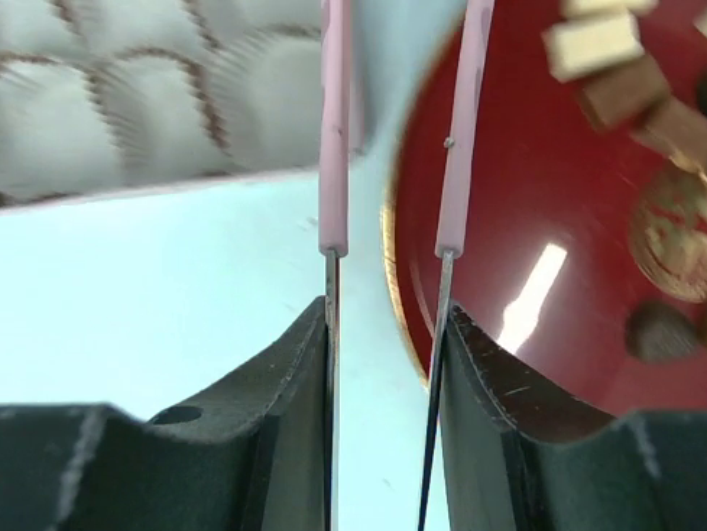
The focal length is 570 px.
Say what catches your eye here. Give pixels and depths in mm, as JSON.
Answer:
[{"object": "red plate", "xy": [500, 211], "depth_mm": 267}]

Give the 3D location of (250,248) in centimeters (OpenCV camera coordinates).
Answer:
(-5.1, -0.9, 29.0)

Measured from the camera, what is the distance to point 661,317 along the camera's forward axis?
254mm

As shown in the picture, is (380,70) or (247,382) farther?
(380,70)

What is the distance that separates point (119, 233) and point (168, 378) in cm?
8.0

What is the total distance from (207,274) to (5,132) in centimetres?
11.7

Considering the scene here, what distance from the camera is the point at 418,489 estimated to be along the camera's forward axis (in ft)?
0.997

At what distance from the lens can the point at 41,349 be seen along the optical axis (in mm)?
317

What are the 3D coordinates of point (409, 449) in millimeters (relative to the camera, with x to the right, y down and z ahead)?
(30, 97, 300)

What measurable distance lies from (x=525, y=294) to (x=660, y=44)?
0.130 m

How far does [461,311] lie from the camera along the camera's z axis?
0.128 m

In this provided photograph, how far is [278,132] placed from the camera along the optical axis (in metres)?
0.269

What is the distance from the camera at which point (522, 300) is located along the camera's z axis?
274mm

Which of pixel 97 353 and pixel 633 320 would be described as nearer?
pixel 633 320

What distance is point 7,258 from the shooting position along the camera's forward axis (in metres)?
0.309

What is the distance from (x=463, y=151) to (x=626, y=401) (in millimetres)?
212

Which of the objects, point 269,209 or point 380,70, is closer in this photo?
point 380,70

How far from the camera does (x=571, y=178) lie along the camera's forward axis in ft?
0.852
